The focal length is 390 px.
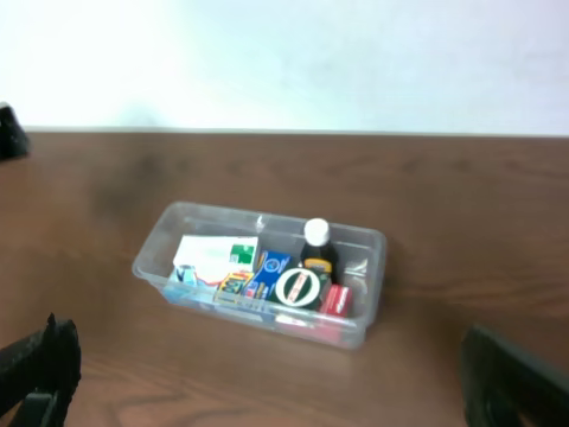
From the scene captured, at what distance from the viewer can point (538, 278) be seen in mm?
526

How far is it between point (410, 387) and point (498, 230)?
0.275m

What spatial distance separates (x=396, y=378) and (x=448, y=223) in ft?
0.846

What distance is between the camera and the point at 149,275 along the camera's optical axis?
19.92 inches

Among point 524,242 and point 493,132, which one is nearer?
point 524,242

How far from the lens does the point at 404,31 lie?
0.601 metres

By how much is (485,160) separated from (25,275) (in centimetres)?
84.7

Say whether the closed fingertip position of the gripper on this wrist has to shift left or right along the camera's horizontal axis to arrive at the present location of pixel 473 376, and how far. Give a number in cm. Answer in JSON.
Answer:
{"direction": "right", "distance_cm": 4.8}

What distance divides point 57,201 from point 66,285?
24.3 centimetres

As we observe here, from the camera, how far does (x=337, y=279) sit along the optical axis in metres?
0.544

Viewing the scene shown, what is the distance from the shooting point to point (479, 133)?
0.712m

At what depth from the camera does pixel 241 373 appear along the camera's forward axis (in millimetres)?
505

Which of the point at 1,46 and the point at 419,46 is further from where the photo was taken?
the point at 1,46

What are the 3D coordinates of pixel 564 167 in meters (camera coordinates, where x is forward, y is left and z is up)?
(0.640, -0.455, 0.074)

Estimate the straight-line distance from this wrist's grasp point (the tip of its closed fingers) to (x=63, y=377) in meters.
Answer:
0.048

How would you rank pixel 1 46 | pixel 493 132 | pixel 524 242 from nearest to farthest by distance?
pixel 524 242
pixel 493 132
pixel 1 46

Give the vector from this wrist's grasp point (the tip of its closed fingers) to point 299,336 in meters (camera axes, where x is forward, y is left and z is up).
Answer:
(0.419, -0.024, -0.129)

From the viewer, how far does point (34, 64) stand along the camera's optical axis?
0.808 meters

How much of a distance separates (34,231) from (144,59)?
1.343 ft

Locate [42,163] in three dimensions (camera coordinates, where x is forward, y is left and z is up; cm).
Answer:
(91.1, 59.4, 12.4)

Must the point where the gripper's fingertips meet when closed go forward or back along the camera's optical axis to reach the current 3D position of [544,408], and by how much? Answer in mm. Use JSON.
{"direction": "back", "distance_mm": 27}

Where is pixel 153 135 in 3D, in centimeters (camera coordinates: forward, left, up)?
(90.3, 31.3, 18.6)

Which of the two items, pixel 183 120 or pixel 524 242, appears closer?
pixel 524 242

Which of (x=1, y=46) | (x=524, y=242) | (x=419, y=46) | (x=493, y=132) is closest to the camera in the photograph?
(x=524, y=242)

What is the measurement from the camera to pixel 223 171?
775 millimetres

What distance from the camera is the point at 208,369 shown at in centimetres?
51.5

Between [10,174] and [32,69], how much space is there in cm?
26.5
